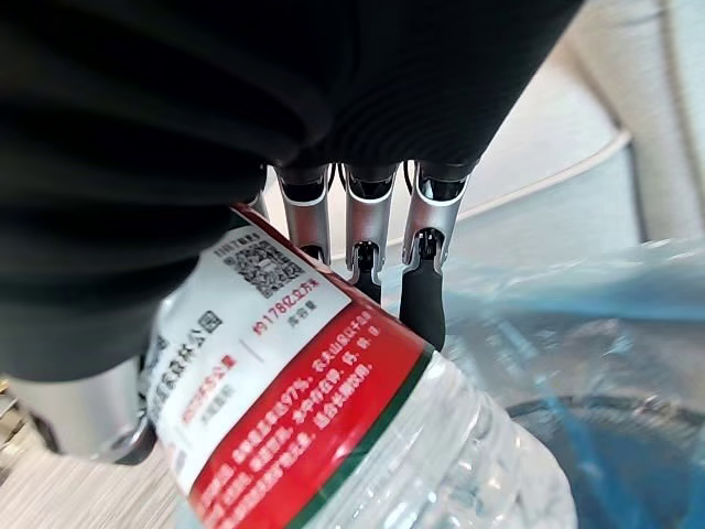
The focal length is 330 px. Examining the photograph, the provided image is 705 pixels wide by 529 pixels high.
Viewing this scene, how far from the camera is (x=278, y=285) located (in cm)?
8.1

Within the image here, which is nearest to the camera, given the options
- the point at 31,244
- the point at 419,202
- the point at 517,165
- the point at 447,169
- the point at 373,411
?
the point at 31,244

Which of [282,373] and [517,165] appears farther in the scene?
[517,165]

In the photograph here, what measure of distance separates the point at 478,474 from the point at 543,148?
24.1 centimetres

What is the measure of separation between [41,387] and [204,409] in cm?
3.0

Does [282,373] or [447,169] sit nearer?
[282,373]

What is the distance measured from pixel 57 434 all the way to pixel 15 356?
26mm

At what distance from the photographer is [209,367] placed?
73 millimetres

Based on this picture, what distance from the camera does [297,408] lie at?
0.070 meters

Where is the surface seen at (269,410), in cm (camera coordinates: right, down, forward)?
(-1.6, 2.8, 7.0)

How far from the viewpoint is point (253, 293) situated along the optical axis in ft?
0.259

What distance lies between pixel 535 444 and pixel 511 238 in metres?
0.233

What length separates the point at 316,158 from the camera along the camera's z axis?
0.259ft

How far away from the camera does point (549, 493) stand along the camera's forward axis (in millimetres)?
79

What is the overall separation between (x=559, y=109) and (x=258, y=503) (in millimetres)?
274

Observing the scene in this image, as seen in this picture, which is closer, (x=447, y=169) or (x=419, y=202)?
(x=447, y=169)

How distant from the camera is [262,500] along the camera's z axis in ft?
0.220

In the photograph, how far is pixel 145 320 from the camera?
6.5 cm

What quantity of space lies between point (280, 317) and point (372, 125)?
0.046 m

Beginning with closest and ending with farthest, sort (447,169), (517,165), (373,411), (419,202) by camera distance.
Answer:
(373,411)
(447,169)
(419,202)
(517,165)

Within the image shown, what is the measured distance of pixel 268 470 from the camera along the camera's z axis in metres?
0.068

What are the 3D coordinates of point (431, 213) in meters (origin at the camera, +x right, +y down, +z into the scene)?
(0.032, -0.024, 0.122)

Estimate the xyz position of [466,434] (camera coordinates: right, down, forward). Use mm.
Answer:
(27, 35, 74)
